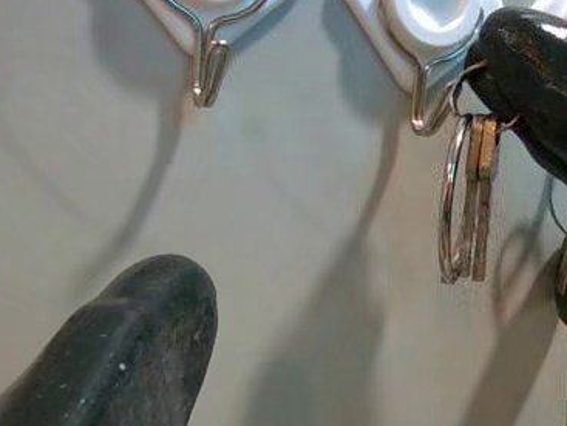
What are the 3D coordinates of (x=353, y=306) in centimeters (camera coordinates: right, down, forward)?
(2.0, 2.7, 18.3)

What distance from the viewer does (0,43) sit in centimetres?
14.6

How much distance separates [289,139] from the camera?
17.0cm

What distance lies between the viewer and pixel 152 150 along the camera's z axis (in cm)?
15.9

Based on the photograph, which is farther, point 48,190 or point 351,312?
point 351,312

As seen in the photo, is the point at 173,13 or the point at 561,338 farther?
the point at 561,338

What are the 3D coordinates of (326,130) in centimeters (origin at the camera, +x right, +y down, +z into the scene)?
(1.2, -2.3, 17.3)

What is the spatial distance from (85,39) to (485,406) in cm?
16.2

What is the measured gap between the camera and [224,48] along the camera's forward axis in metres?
0.16

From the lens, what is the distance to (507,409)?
206 mm

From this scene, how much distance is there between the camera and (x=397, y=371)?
7.49 inches

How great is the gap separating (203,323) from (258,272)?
77 mm

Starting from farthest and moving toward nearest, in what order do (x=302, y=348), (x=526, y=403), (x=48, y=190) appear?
(x=526, y=403), (x=302, y=348), (x=48, y=190)

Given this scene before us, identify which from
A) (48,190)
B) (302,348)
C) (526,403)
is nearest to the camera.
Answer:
(48,190)

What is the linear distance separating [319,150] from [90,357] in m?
0.11

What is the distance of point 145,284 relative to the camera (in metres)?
0.09

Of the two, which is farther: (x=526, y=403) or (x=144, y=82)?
(x=526, y=403)

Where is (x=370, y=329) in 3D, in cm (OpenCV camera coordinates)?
(2.6, 3.5, 18.6)

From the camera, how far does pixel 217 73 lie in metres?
0.16

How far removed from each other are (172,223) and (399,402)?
0.09 metres

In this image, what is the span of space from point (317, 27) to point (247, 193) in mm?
48

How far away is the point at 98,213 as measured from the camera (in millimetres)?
157

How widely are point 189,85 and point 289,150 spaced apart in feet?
0.10
